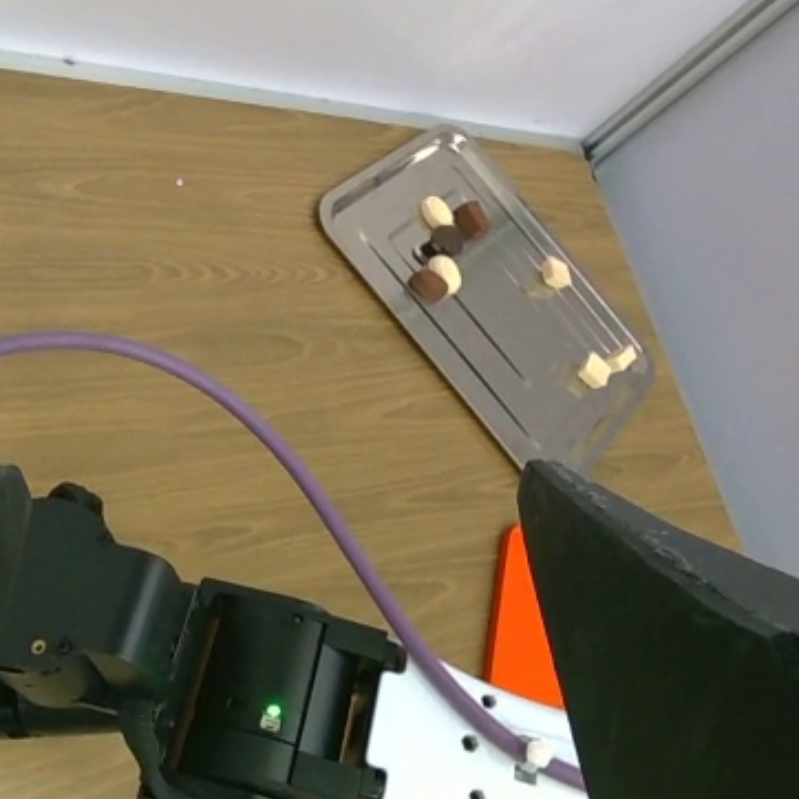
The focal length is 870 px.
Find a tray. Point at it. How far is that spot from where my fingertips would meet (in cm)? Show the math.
Where the fingertips would meet: pixel (268, 480), depth ≈ 14.9 cm
Tray: pixel (508, 343), depth ≈ 83.2 cm
Forward = object depth - fingertip depth = 83.2 - 14.9 = 68.3 cm
Right of the fingertips ≈ 22.3 cm
Down from the fingertips ≈ -5.1 cm
Distance = √(forward² + right² + down²) = √(68.3² + 22.3² + (-5.1)²) = 72.0 cm
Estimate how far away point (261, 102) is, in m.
0.813
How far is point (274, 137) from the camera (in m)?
0.803
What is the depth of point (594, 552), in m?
0.113
